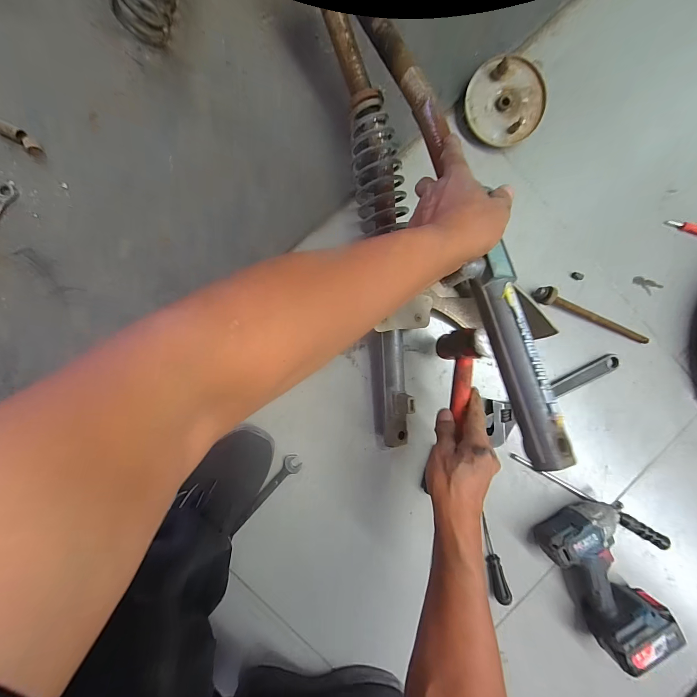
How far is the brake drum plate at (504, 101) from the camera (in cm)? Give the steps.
Opposite edges: (504, 55), (504, 148)
Physical size ≈ 15.1 cm
Size in the image = 148 - 55 = 93 px
Focal length ≈ 310 px
Distance from the camera = focal length * physical size / size in the image = 310 * 15.1 / 93 = 50.3 cm
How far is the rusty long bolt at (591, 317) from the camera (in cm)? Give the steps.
Opposite edges: (531, 291), (649, 338)
Physical size ≈ 21.9 cm
Size in the image = sqrt((649 - 531)^2 + (338 - 291)^2) = 127 px
Distance from the camera = focal length * physical size / size in the image = 310 * 21.9 / 127 = 53.5 cm
